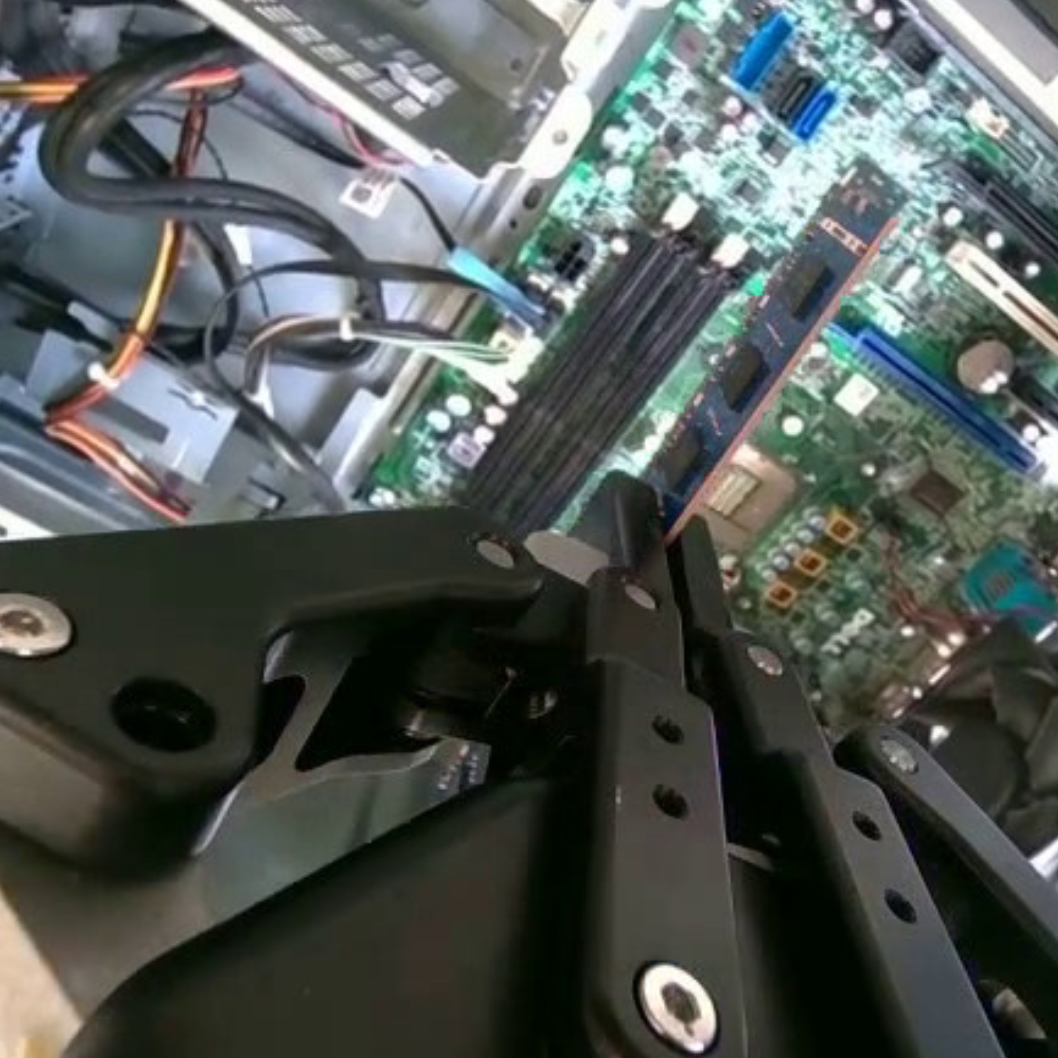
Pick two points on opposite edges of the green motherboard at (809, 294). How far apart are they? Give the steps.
Actual size ≈ 23.7 cm
Opposite edges: (616, 97), (1056, 545)
Apparent size = sqrt((1056 - 616)^2 + (545 - 97)^2) = 628 px
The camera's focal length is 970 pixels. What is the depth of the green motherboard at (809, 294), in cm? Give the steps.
Depth = focal length * actual size / apparent size = 970 * 23.7 / 628 = 36.6 cm
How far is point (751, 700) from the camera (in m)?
0.110
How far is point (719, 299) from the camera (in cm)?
33.8
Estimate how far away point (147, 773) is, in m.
0.064
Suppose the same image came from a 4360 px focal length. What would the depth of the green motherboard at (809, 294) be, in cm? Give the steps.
Depth = focal length * actual size / apparent size = 4360 * 23.7 / 628 = 164.5 cm
